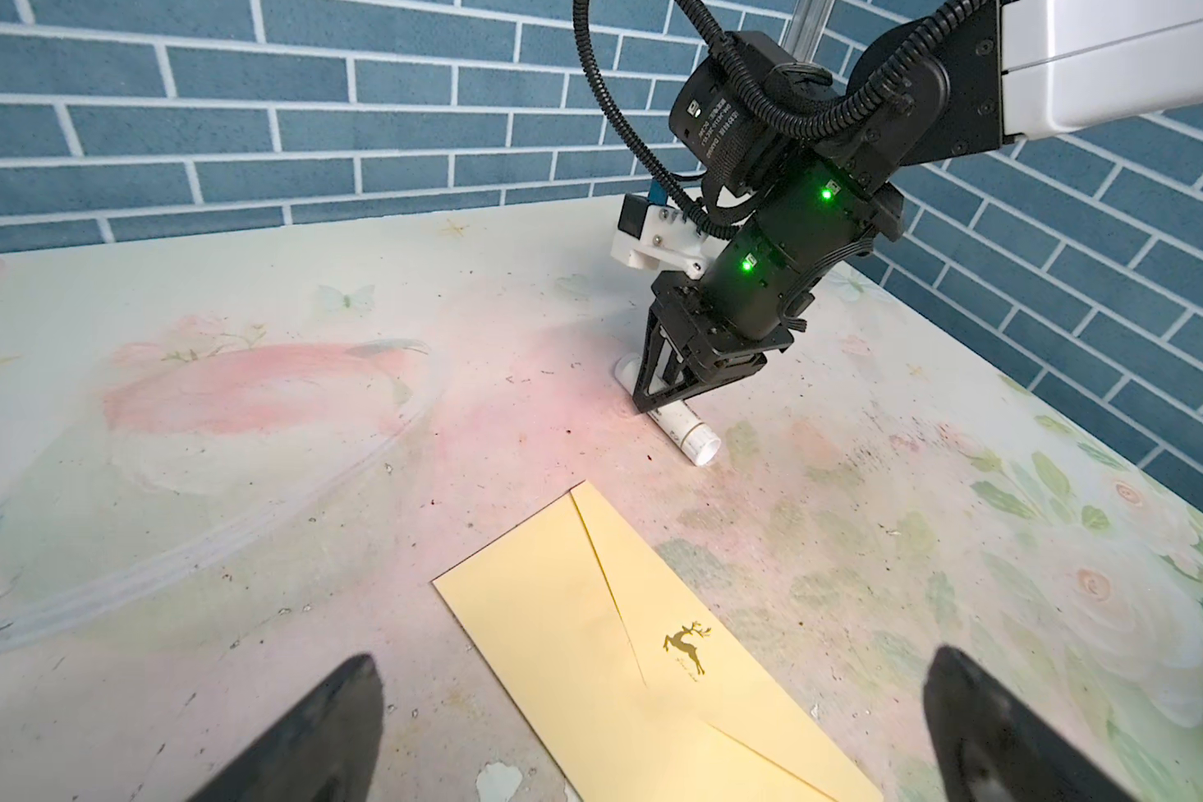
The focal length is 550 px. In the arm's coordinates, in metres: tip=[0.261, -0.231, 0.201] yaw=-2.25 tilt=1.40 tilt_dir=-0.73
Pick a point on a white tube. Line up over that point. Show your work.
White tube: pixel (689, 432)
Going straight down, the gripper lands: below the image
Gap right in the image ≈ 0.082 m
Gap up in the image ≈ 0.245 m
Image right, in the arm's axes = (cos(yaw), sin(yaw)) = (cos(-2.25), sin(-2.25)) = (-0.628, -0.778)
Image up, in the arm's axes = (-sin(yaw), cos(yaw)) = (0.778, -0.628)
Move = gap right × image right + gap up × image up = 0.082 × (-0.628, -0.778) + 0.245 × (0.778, -0.628) = (0.139, -0.218) m
Target = tip + move = (0.261, -0.231) + (0.139, -0.218) = (0.400, -0.449) m
Length of the move = √(0.139² + (-0.218)²) = 0.259 m
Lined up to begin with (within 0.02 m)? 0.259 ≥ 0.02, so no
